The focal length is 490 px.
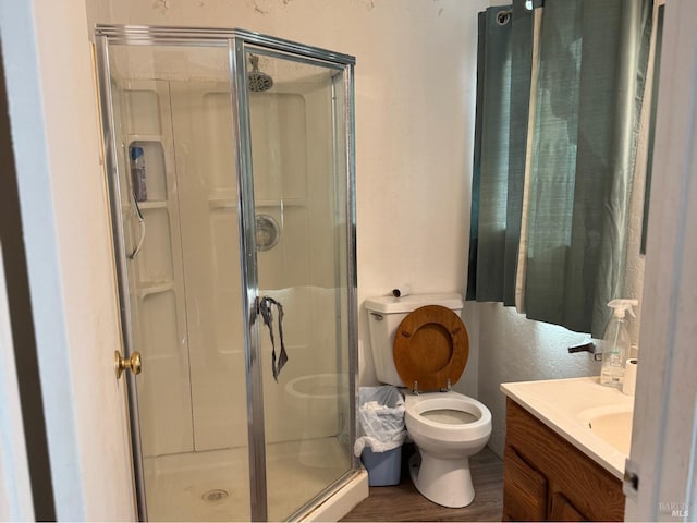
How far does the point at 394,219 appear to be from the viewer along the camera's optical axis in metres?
2.65

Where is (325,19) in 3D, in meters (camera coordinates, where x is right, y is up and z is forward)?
(-0.11, 1.19, 2.42)

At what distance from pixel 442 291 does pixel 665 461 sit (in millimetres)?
2146

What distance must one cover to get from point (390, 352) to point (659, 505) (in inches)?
73.9

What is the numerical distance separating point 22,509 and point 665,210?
2.71 ft

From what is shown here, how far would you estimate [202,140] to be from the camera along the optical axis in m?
2.21

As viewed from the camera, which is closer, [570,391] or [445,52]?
[570,391]

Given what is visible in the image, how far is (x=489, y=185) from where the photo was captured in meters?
2.46

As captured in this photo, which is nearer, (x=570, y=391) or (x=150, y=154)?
(x=570, y=391)

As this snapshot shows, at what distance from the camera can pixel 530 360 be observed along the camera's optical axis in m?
2.39

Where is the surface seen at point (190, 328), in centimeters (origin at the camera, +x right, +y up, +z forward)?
(-76, -32, 238)

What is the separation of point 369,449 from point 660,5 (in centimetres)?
212

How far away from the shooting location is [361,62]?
2.49 meters

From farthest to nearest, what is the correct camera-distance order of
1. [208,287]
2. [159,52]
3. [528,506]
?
1. [208,287]
2. [159,52]
3. [528,506]

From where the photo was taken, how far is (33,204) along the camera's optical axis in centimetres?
55

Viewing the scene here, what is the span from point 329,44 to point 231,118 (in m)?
0.80

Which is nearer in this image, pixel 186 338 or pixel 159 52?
pixel 159 52

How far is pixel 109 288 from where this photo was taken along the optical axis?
928 mm

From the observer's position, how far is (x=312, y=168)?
229 cm

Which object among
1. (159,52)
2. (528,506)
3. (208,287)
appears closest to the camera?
(528,506)

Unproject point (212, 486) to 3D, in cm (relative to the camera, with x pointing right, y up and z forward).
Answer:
(-61, -101, 222)

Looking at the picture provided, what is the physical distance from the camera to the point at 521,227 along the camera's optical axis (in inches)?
86.9

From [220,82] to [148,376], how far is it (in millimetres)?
1304
